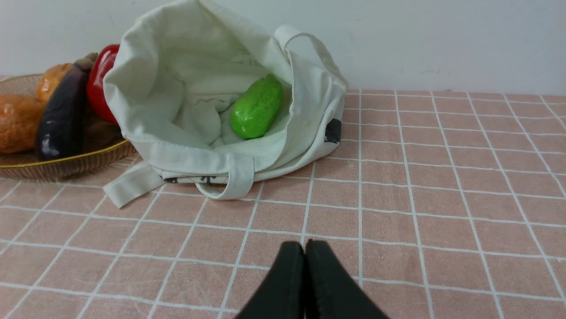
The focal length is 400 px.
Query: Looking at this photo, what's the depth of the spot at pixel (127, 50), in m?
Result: 0.332 m.
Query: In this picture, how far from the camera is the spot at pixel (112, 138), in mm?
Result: 420 mm.
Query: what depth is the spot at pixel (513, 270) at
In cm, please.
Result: 28.8 cm.
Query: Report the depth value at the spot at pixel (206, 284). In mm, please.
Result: 277 mm.
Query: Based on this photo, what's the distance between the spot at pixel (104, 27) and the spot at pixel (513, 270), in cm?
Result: 55.4 cm.
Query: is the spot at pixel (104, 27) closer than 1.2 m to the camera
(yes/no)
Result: Yes.
